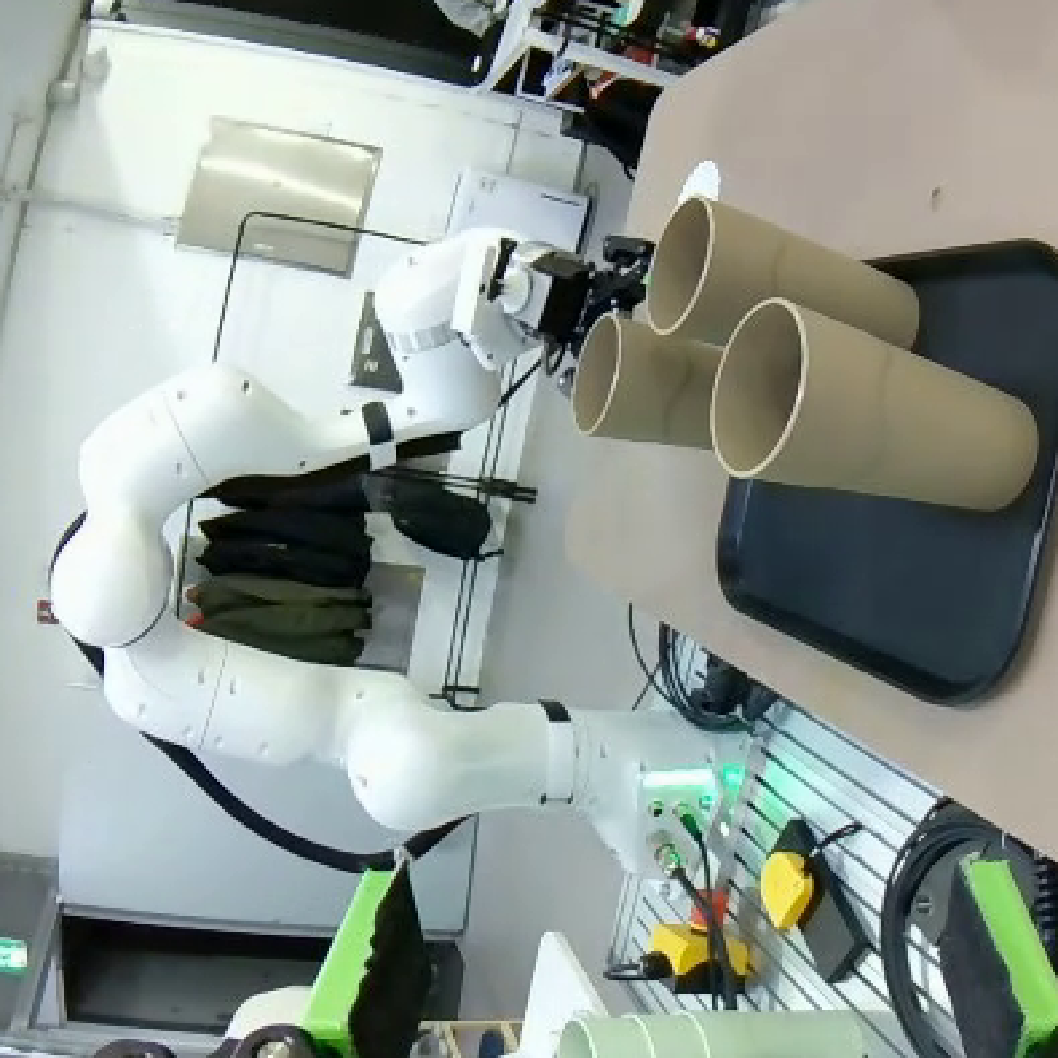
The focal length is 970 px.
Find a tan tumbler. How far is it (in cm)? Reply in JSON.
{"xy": [823, 405], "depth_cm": 41.2}
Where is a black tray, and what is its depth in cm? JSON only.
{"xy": [912, 593], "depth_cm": 57.1}
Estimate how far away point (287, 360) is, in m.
3.924
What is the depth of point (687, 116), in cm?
97.3
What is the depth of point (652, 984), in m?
1.088
